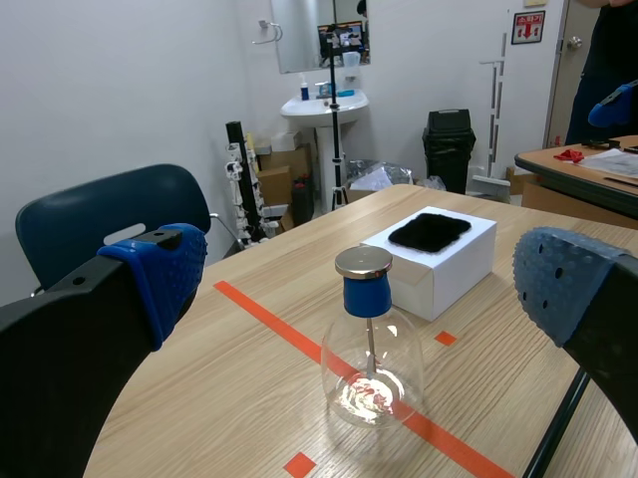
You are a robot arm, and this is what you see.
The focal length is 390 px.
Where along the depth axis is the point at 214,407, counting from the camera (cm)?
38.6
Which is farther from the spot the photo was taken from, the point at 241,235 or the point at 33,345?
point at 241,235
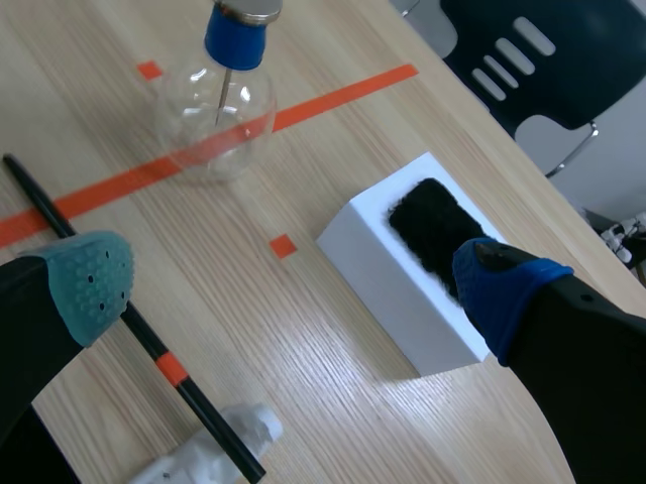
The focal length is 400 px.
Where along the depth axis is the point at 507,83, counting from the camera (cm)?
96.2
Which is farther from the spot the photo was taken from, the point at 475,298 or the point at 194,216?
point at 194,216
